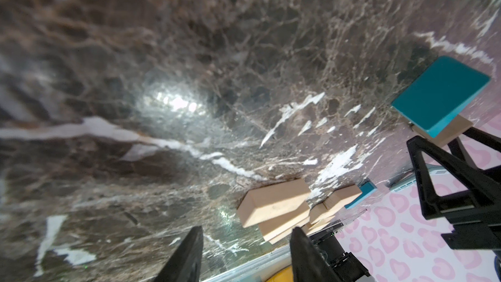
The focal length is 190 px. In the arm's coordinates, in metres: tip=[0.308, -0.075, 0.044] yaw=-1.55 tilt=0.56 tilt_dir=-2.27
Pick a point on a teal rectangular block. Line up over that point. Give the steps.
Teal rectangular block: at (449, 84)
Spot straight below the gripper: (224, 181)
Offset right in the picture ≈ 0.153 m
Offset up in the picture ≈ 0.034 m
Picture right, in the arm's axes = (cos(yaw), sin(yaw)) = (cos(-1.55), sin(-1.55)) = (0.021, -1.000)
Picture up, in the arm's axes = (-sin(yaw), cos(yaw)) = (1.000, 0.021)
Move = offset right × picture right + offset up × picture up = 0.153 × (0.021, -1.000) + 0.034 × (1.000, 0.021) = (0.037, -0.152) m
New position = tip + move = (0.308, -0.075) + (0.037, -0.152) = (0.345, -0.227) m
Distance to move = √(0.037² + (-0.152)²) = 0.156 m
Lined up before the move (within 0.02 m)? 0.156 ≥ 0.02, so no
